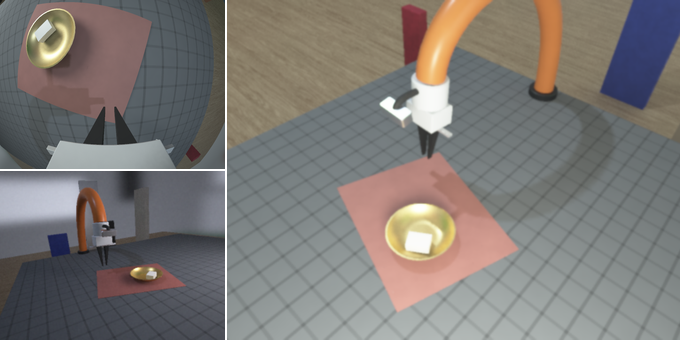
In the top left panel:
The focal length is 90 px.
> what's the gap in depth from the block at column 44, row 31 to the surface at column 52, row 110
6.6 cm
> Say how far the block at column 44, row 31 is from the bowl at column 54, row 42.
3.6 cm
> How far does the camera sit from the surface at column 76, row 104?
20.5 cm
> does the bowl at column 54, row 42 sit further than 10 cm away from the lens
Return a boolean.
True
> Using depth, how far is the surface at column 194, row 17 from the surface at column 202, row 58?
14.3 cm
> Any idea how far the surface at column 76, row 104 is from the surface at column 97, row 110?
5.1 cm
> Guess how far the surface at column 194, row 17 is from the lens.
16.8 cm
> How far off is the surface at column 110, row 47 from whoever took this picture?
18.3 cm
